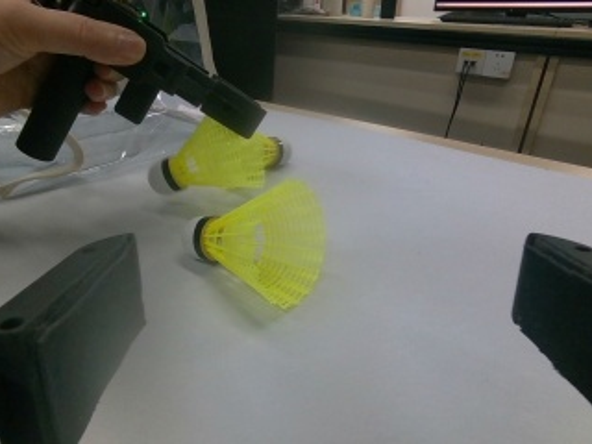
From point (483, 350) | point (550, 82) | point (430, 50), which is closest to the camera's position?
point (483, 350)

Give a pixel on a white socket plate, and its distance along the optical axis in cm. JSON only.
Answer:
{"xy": [485, 61], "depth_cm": 153.7}

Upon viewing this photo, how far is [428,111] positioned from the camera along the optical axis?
1.733m

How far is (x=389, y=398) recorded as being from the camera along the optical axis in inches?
6.38

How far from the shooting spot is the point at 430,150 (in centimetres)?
42.2

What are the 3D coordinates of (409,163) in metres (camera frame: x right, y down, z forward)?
(0.110, -0.056, 0.390)

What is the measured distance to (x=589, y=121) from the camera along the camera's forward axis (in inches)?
55.59

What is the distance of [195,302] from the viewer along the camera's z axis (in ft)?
0.688

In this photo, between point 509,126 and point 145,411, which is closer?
point 145,411

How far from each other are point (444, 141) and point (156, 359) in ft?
1.518

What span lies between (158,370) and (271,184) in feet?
0.664

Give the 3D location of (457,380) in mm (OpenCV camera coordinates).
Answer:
(69, 67, 171)

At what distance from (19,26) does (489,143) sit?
1723 mm

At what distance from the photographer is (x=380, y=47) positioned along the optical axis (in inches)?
69.22

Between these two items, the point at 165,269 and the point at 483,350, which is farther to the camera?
the point at 165,269

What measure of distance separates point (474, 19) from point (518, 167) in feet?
5.012

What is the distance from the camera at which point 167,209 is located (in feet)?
0.981

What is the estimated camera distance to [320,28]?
189.3cm
